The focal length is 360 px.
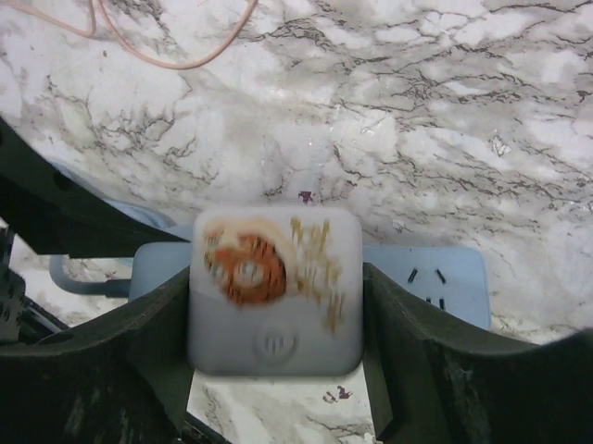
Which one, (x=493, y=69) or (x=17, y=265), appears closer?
(x=493, y=69)

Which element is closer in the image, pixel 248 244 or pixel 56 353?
pixel 56 353

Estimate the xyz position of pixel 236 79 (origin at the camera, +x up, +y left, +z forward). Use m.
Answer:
(0.101, 0.043, 0.250)

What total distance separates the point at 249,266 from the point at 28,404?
66mm

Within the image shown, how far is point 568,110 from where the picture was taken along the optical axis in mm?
181

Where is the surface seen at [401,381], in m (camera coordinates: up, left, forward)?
(-0.039, -0.025, 0.089)

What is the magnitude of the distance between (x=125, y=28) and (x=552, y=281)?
341 mm

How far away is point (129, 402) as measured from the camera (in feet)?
0.260

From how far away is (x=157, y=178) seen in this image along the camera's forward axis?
0.287 m

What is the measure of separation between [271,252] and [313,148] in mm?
135

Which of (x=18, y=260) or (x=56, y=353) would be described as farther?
(x=18, y=260)

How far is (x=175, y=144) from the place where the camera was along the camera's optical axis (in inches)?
10.88

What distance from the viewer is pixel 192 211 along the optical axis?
0.278 m

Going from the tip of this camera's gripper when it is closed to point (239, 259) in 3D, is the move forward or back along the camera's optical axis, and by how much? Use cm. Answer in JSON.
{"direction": "back", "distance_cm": 3.5}

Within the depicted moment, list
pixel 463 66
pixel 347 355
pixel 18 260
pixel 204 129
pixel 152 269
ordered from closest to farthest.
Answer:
pixel 347 355
pixel 152 269
pixel 463 66
pixel 204 129
pixel 18 260

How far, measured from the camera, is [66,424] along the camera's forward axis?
0.061m

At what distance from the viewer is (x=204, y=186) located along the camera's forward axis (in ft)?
0.888

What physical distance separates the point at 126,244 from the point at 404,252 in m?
0.136

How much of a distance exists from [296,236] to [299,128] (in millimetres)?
139

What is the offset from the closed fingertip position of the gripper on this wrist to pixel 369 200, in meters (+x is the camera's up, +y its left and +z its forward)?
(0.035, -0.049, 0.076)

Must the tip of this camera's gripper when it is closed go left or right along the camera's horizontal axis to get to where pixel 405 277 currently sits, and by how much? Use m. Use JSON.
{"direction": "right", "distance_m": 0.054}

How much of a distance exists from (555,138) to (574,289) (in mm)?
80

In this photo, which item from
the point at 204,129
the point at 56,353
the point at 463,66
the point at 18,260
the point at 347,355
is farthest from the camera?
the point at 18,260

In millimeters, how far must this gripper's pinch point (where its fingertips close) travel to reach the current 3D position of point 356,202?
95

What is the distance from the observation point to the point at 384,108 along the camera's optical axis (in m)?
0.215

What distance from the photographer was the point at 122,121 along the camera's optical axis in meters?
0.294

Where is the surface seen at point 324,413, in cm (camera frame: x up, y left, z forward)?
(-13.3, -1.8, 25.5)
